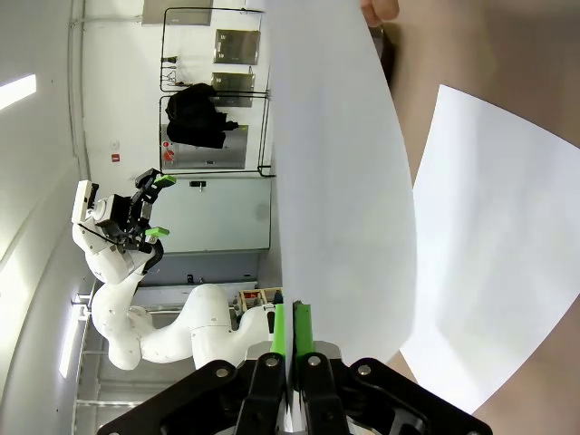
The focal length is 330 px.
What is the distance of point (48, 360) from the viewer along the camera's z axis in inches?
91.69

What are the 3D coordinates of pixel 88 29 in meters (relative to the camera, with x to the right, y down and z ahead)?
(-2.330, -2.233, 2.734)

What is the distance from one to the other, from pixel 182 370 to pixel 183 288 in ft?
6.298

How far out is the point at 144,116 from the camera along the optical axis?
11.748 feet

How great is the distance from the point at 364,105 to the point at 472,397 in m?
0.280

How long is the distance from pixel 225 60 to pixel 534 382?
12.933 ft

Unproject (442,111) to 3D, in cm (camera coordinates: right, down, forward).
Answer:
(14.9, -11.2, 28.7)

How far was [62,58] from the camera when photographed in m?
2.630

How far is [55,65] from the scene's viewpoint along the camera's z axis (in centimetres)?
249.8

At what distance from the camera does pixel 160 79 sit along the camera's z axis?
3.360 m

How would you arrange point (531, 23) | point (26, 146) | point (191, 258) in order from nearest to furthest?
point (531, 23)
point (26, 146)
point (191, 258)

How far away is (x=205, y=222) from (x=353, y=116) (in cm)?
456.3

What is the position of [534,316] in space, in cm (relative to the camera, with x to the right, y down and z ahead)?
(18.5, 7.0, 19.4)

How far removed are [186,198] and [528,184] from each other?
14.363ft

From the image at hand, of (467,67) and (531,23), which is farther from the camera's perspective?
(467,67)

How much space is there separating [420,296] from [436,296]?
0.083ft

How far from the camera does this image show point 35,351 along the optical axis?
2.136m

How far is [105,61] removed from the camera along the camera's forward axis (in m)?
3.020

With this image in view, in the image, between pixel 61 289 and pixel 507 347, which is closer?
pixel 507 347

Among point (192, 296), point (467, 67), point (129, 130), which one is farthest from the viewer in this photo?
point (129, 130)

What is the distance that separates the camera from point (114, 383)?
2677 mm

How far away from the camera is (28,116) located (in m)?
2.158

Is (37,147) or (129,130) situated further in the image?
(129,130)
